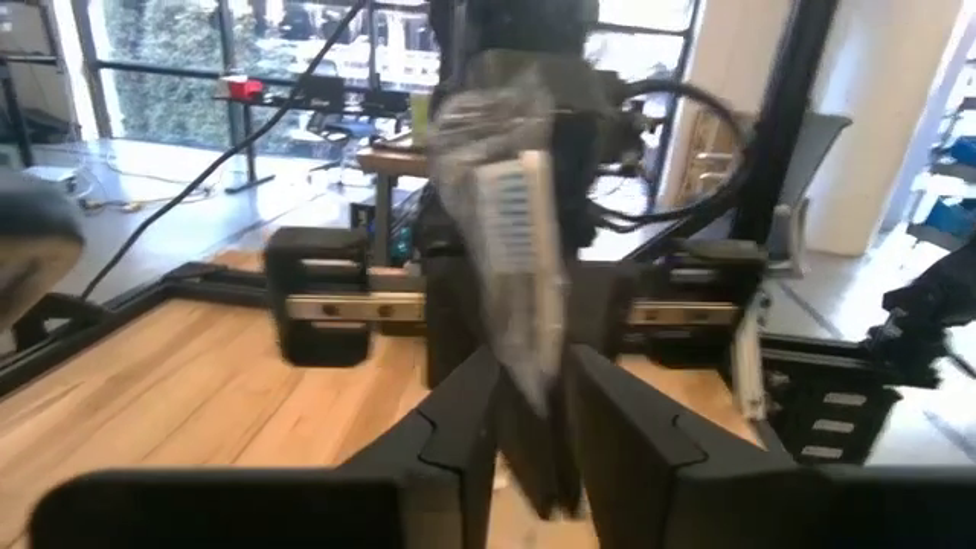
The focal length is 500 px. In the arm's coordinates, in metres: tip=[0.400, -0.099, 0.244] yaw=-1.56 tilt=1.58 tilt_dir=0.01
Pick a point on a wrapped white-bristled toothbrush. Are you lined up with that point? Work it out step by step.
Wrapped white-bristled toothbrush: at (519, 260)
Where the gripper would land if lowered straight down: below the image
Offset right in the image ≈ -0.006 m
Offset up in the image ≈ 0.010 m
Image right, in the arm's axes = (cos(yaw), sin(yaw)) = (cos(-1.56), sin(-1.56)) = (0.011, -1.000)
Image up, in the arm's axes = (-sin(yaw), cos(yaw)) = (1.000, 0.011)
Move = offset right × image right + offset up × image up = -0.006 × (0.011, -1.000) + 0.010 × (1.000, 0.011) = (0.010, 0.006) m
New position = tip + move = (0.400, -0.099) + (0.010, 0.006) = (0.410, -0.093) m
Length of the move = √(0.010² + 0.006²) = 0.012 m
Lined up (within 0.02 m)? 0.012 < 0.02, so yes
